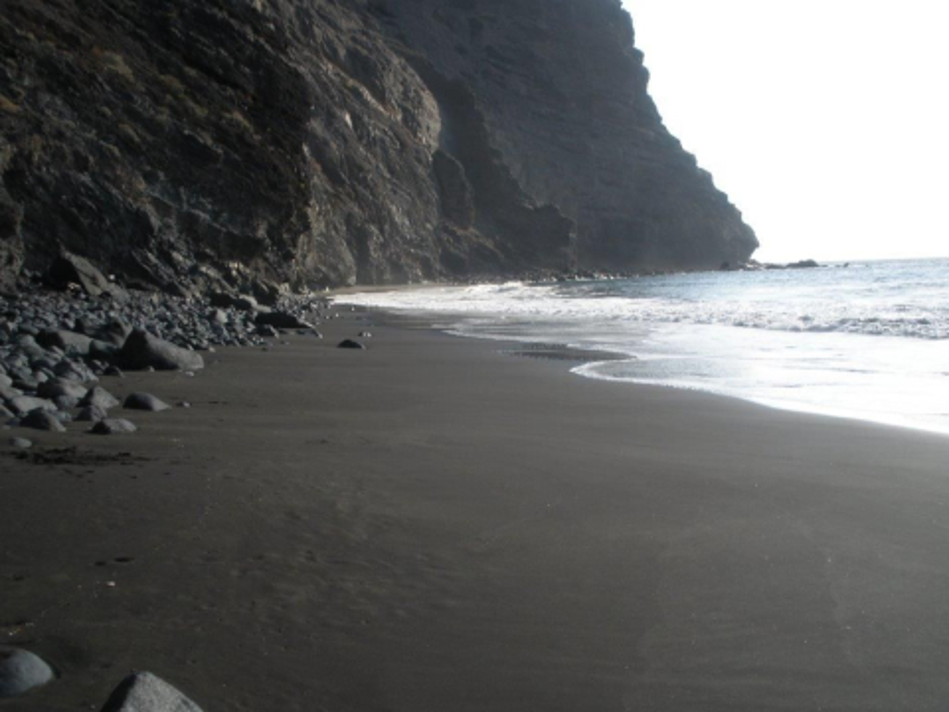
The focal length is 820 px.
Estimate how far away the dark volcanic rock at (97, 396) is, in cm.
514.8
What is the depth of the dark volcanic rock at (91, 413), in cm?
463.7
